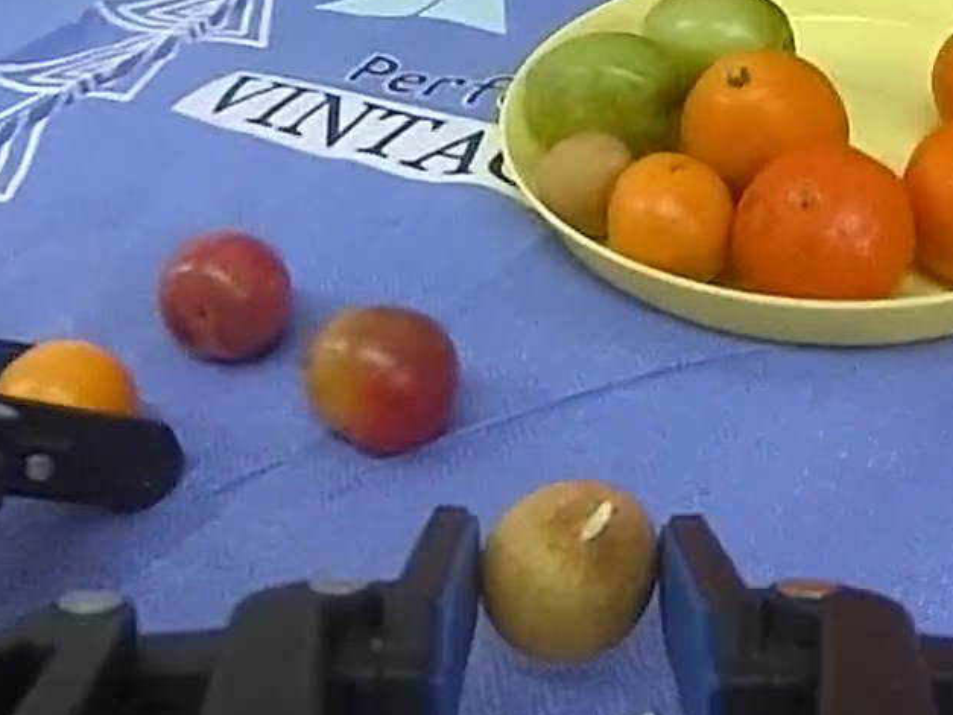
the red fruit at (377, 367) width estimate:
1.2 inches
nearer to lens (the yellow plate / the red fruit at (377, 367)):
the red fruit
